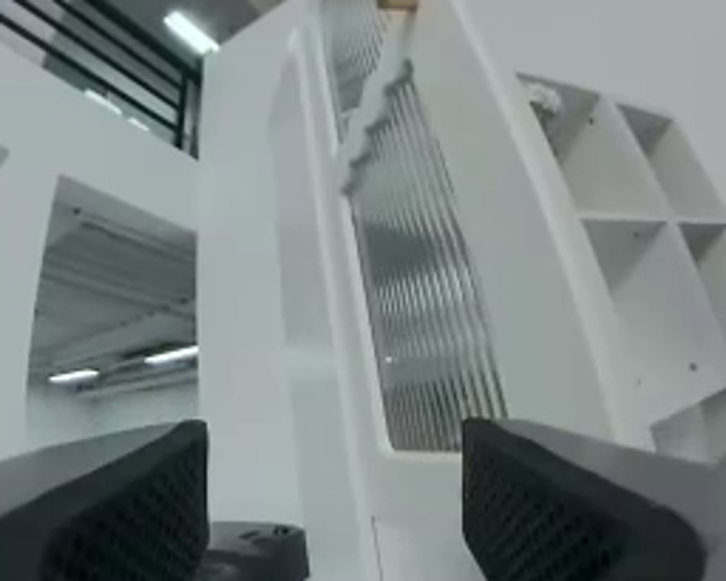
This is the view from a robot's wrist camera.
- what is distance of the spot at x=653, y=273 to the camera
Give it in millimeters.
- 761 millimeters.
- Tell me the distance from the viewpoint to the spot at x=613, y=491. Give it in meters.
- 0.060 meters.
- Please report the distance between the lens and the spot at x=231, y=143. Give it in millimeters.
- 2075 millimeters.
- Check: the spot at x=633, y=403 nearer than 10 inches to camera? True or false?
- True.
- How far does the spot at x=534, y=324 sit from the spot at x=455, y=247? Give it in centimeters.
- 4.6 centimeters.
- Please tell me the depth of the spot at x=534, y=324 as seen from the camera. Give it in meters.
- 0.147 meters.
